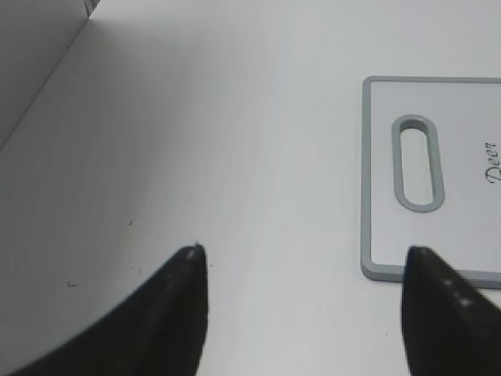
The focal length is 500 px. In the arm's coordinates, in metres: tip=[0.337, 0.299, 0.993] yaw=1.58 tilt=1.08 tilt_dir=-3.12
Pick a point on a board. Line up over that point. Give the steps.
Board: pixel (496, 223)
Spot straight below the gripper: below the picture
Error right in the picture ≈ 0.151 m
Error up in the picture ≈ 0.167 m
Picture right, in the arm's axes = (cos(yaw), sin(yaw)) = (cos(1.58), sin(1.58)) = (-0.009, 1.000)
Picture up, in the arm's axes = (-sin(yaw), cos(yaw)) = (-1.000, -0.009)
Move = error right * picture right + error up * picture up = 0.151 * (-0.009, 1.000) + 0.167 * (-1.000, -0.009) = (-0.168, 0.149) m
New position = tip + move = (0.337, 0.299) + (-0.168, 0.149) = (0.169, 0.448) m
Distance to move = sqrt((-0.168)^2 + 0.149^2) = 0.225 m
Lined up already (within 0.02 m)? 0.225 >= 0.02, so no
